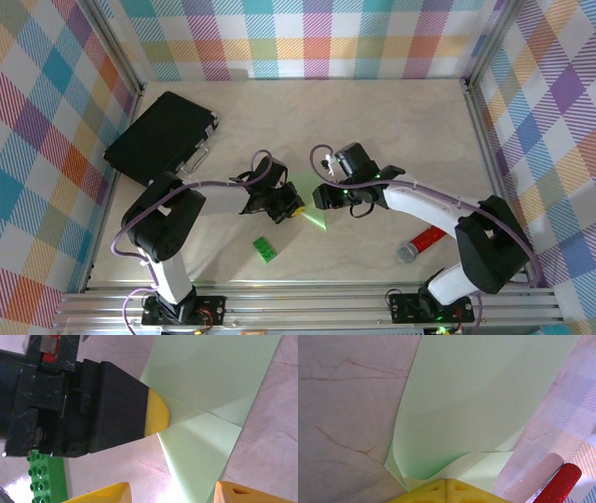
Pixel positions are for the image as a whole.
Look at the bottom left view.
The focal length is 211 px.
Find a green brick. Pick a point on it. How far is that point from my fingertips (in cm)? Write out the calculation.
Where the fingertips would meet: at (172, 493), depth: about 9.3 cm
Green brick: at (45, 478), depth: about 22.1 cm
Ahead = object depth - fingertip depth = 22.1 - 9.3 = 12.8 cm
Right of the fingertips: about -13.2 cm
Down from the fingertips: about 3.3 cm
Straight-line distance = sqrt(ahead^2 + right^2 + down^2) = sqrt(12.8^2 + (-13.2)^2 + 3.3^2) = 18.7 cm
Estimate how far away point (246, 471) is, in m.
0.154
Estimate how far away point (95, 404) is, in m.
0.133
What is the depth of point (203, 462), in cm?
16.8
